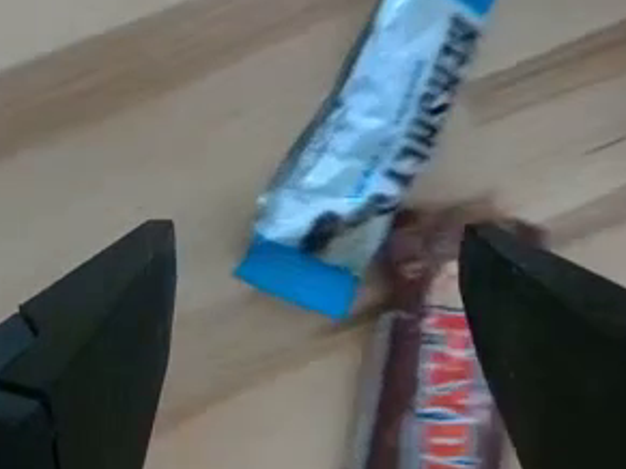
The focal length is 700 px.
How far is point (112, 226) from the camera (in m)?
0.171
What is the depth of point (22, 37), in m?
0.160
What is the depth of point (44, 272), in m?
0.170
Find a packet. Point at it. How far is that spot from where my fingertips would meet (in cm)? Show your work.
Where the fingertips would meet: at (340, 261), depth ≈ 10.9 cm
Packet: at (358, 155), depth ≈ 16.1 cm
Ahead = object depth − fingertip depth = 16.1 − 10.9 = 5.2 cm
Right of the fingertips ≈ 0.9 cm
Down from the fingertips ≈ -1.5 cm
Distance = √(ahead² + right² + down²) = √(5.2² + 0.9² + (-1.5)²) = 5.5 cm
